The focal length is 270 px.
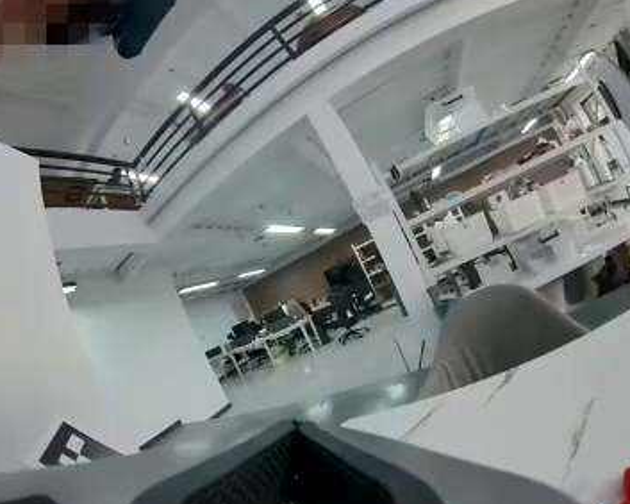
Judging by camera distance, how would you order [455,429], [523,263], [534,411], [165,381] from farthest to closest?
[165,381]
[523,263]
[455,429]
[534,411]

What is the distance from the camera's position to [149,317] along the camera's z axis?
145.83 inches

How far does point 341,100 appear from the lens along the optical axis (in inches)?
88.69

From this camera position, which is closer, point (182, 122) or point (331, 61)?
point (331, 61)

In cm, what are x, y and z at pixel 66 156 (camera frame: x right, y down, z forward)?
(-304.2, -131.5, 259.7)

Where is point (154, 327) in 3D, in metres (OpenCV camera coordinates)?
(-2.520, 1.129, 3.696)

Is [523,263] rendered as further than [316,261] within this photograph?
No

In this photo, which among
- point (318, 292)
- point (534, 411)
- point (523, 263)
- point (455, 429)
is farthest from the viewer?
point (318, 292)

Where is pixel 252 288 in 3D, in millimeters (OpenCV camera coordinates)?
(-1682, 965, 7063)

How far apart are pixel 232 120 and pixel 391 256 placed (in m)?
1.88

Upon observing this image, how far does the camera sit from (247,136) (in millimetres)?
2447

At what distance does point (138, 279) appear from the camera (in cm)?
385.2

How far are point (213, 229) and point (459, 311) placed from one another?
389.8 cm

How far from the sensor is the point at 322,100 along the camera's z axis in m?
2.17

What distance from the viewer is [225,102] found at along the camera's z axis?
9.536 ft

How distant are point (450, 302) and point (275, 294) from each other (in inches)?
219.23

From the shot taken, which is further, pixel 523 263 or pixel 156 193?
pixel 156 193

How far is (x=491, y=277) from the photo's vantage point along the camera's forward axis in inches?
83.58

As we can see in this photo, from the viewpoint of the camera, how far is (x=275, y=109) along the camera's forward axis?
7.625 ft

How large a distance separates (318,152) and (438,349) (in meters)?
3.10

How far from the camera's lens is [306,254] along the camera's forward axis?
6.65 meters

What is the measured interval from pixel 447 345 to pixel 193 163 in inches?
109.26

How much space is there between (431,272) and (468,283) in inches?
134.74
